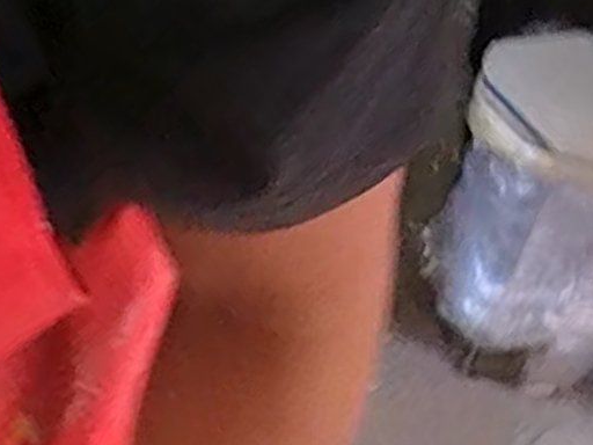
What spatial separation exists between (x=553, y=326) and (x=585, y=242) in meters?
0.184

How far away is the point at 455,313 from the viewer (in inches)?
65.04

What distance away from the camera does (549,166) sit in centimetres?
141.7

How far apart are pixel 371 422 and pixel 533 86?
0.622m

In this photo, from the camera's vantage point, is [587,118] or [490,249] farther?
[490,249]

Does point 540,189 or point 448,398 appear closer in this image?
point 540,189

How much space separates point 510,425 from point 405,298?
0.296 meters

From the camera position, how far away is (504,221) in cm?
153.1

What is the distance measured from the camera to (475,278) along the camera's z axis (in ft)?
5.243

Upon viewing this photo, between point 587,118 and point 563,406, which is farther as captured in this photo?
point 563,406

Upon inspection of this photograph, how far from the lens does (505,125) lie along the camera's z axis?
4.786ft

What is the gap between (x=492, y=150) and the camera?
1.494m

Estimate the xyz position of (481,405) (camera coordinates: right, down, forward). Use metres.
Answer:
(0.330, 0.325, 1.625)

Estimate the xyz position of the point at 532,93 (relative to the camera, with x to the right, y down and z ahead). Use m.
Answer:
(0.370, -0.202, 1.411)

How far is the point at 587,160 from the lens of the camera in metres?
1.370

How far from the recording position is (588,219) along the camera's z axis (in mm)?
1432

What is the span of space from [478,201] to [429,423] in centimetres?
39.3

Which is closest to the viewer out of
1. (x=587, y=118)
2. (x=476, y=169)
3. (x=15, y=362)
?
(x=15, y=362)

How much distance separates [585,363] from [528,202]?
32.2 centimetres

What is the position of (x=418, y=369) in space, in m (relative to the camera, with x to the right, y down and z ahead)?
(0.219, 0.261, 1.631)

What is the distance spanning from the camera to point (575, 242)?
147.2 centimetres

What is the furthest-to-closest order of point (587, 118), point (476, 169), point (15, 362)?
1. point (476, 169)
2. point (587, 118)
3. point (15, 362)

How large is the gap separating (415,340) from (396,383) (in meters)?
0.106
